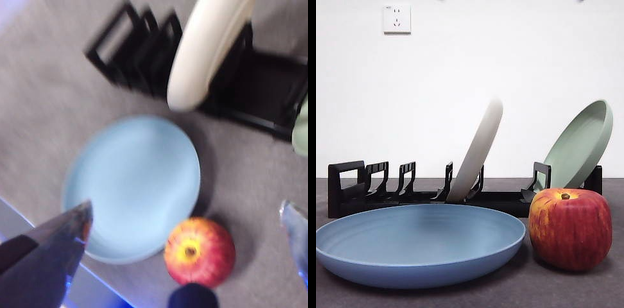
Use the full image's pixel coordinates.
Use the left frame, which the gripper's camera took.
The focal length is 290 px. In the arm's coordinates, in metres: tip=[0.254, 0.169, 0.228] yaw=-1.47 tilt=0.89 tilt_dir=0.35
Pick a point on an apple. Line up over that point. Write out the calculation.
Apple: at (199, 252)
Where the gripper would land: (244, 266)
Offset right in the picture ≈ -0.038 m
Offset up in the picture ≈ 0.009 m
Picture right, in the arm's axes = (cos(yaw), sin(yaw)) = (cos(-1.47), sin(-1.47)) = (0.101, -0.995)
Picture up, in the arm's axes = (-sin(yaw), cos(yaw)) = (0.995, 0.101)
Move = offset right × picture right + offset up × picture up = -0.038 × (0.101, -0.995) + 0.009 × (0.995, 0.101) = (0.005, 0.039) m
New position = tip + move = (0.254, 0.169) + (0.005, 0.039) = (0.259, 0.208) m
Length of the move = √(0.005² + 0.039²) = 0.039 m
Lined up already (within 0.02 m)? 0.039 ≥ 0.02, so no
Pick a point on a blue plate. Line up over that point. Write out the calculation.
Blue plate: at (133, 186)
Where the gripper would land: (244, 266)
Offset right in the picture ≈ -0.145 m
Offset up in the picture ≈ 0.108 m
Picture right, in the arm's axes = (cos(yaw), sin(yaw)) = (cos(-1.47), sin(-1.47)) = (0.101, -0.995)
Picture up, in the arm's axes = (-sin(yaw), cos(yaw)) = (0.995, 0.101)
Move = offset right × picture right + offset up × picture up = -0.145 × (0.101, -0.995) + 0.108 × (0.995, 0.101) = (0.093, 0.155) m
New position = tip + move = (0.254, 0.169) + (0.093, 0.155) = (0.347, 0.324) m
Length of the move = √(0.093² + 0.155²) = 0.181 m
Lined up already (within 0.02 m)? 0.181 ≥ 0.02, so no
